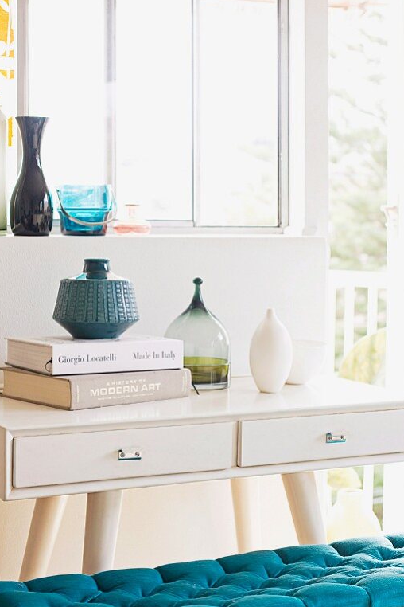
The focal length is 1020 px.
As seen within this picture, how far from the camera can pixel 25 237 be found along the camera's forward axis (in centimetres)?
230

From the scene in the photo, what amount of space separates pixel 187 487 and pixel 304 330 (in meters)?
0.50

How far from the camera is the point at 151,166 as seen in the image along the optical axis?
103 inches

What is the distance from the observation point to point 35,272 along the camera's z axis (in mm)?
2318

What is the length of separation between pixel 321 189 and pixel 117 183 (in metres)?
0.55

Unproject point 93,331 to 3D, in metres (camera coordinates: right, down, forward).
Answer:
(-0.22, 0.06, 2.06)

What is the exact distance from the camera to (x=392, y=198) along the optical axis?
143 inches

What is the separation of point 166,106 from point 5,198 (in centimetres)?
54

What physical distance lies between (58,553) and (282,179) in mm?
1139

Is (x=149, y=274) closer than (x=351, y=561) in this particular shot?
No

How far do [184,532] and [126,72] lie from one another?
1.17 m

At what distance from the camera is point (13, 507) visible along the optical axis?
2364 millimetres

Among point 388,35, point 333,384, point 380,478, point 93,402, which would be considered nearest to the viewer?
point 93,402

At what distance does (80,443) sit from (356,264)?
8.89 m

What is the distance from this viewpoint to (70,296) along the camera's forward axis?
2082mm

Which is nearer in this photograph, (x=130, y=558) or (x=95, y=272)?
(x=95, y=272)

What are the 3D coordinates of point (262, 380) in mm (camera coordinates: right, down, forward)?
(131, 168, 2250)

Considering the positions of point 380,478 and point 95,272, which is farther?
point 380,478

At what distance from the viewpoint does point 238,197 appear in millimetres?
2774

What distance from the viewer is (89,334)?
2068mm

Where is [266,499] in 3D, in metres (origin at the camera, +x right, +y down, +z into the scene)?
(0.17, 0.51, 2.68)

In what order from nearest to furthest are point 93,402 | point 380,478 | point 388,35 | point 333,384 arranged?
point 93,402
point 333,384
point 388,35
point 380,478

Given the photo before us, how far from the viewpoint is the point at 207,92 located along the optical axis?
269 cm
